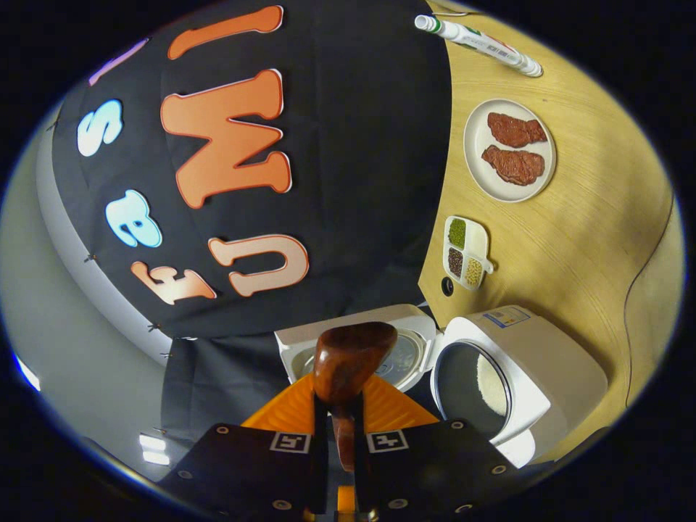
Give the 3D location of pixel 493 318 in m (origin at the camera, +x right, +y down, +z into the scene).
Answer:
(0.180, 0.079, 0.238)

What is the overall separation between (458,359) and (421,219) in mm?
518

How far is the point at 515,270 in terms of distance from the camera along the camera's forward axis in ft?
1.175

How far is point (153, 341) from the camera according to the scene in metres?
1.011

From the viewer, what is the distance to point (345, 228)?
68.5 centimetres

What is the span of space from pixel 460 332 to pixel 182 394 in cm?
126.8

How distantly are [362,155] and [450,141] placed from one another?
233mm

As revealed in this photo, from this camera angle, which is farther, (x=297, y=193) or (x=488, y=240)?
(x=297, y=193)

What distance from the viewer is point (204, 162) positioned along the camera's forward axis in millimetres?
448

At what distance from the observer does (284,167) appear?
51.4 centimetres

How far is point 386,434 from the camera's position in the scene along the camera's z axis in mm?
64

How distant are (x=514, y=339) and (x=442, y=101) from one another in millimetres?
607

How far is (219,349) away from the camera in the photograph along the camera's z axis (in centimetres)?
100.4

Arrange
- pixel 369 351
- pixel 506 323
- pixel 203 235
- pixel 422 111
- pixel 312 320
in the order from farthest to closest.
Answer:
pixel 312 320, pixel 203 235, pixel 422 111, pixel 506 323, pixel 369 351

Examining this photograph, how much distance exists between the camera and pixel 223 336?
39.48 inches

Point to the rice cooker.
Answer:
(522, 376)

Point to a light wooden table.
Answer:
[580, 217]

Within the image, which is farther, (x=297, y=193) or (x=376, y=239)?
(x=376, y=239)

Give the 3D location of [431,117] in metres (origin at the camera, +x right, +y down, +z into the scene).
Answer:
(0.219, -0.420, 0.464)
